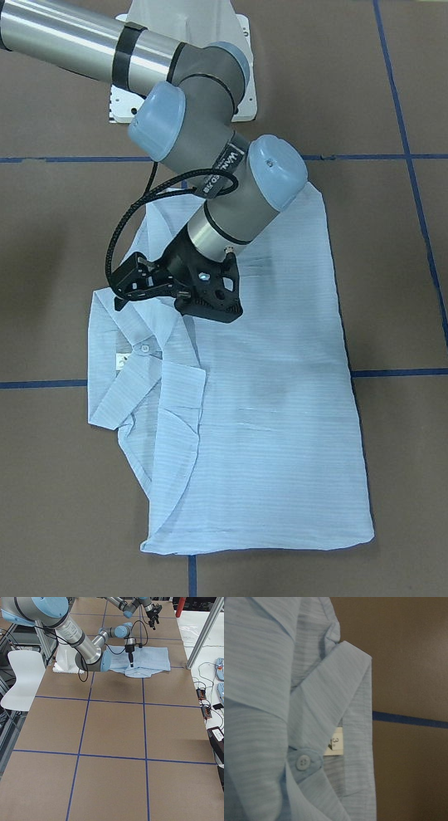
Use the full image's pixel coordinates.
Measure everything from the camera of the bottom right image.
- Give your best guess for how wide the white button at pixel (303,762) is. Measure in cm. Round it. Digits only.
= 1
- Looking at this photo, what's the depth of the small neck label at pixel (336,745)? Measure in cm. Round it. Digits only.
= 20
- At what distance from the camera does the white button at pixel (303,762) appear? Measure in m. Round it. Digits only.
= 0.17
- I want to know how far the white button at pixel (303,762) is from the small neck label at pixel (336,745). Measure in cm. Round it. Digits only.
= 4
